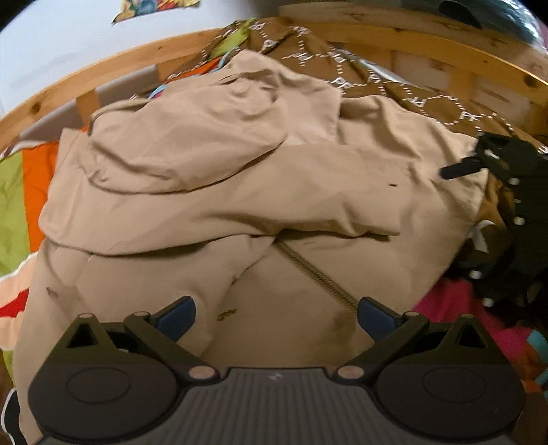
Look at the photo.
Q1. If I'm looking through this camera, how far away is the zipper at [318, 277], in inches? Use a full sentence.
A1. The zipper at [318, 277] is at a depth of 7.1 inches.

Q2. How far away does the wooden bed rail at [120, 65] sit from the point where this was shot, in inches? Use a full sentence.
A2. From where the picture was taken, the wooden bed rail at [120, 65] is about 13.8 inches away.

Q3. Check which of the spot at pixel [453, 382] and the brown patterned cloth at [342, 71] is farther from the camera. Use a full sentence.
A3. Checking the spot at pixel [453, 382] against the brown patterned cloth at [342, 71], the farther from the camera turns out to be the brown patterned cloth at [342, 71].

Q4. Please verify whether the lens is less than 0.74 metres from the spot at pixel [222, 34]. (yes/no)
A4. Yes.

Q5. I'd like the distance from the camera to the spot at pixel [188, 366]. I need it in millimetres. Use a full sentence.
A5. From the viewpoint of this photo, the spot at pixel [188, 366] is 61 millimetres away.

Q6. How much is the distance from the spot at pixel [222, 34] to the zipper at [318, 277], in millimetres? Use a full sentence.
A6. A string stretched from the spot at pixel [222, 34] to the zipper at [318, 277] would measure 570 millimetres.

